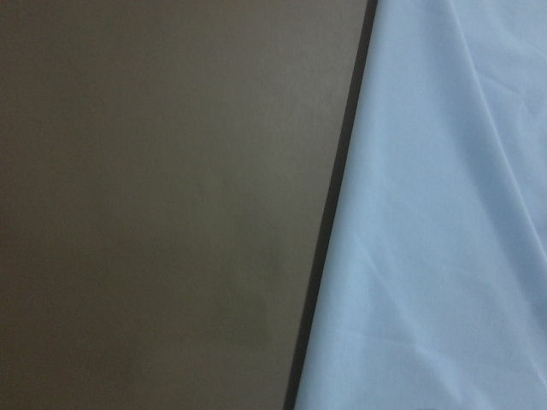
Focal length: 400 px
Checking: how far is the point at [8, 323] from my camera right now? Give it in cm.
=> around 15.0 cm
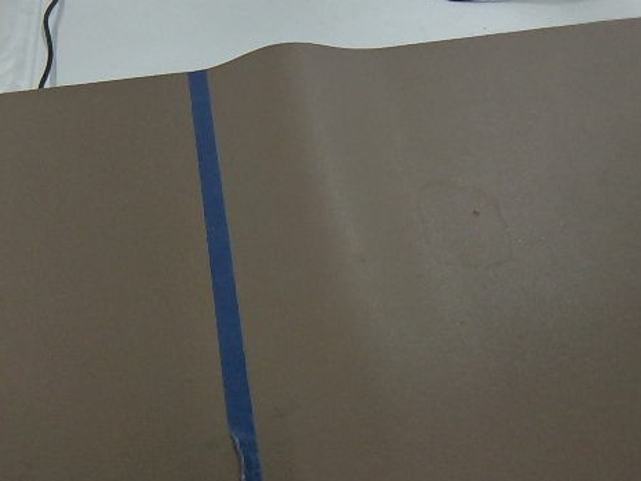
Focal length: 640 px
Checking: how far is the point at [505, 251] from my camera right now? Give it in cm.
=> around 29.2 cm
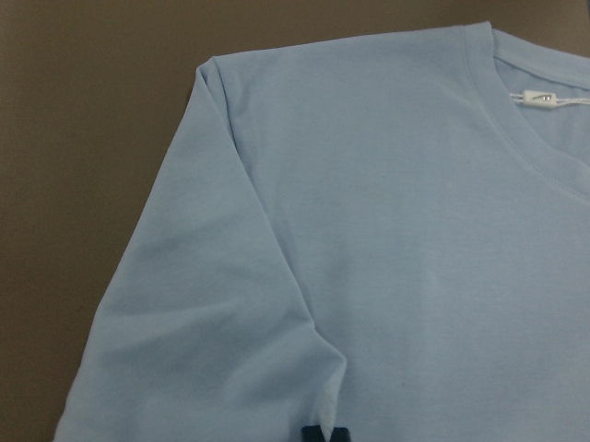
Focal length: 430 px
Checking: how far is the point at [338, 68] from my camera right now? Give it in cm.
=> around 24.0 cm
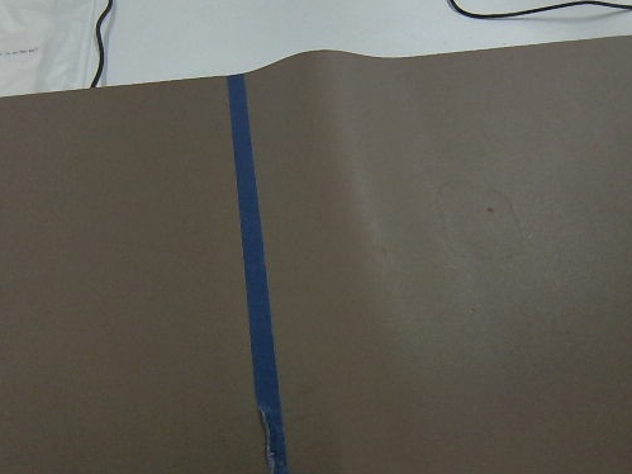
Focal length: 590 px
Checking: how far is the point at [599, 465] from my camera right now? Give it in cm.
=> around 23.0 cm
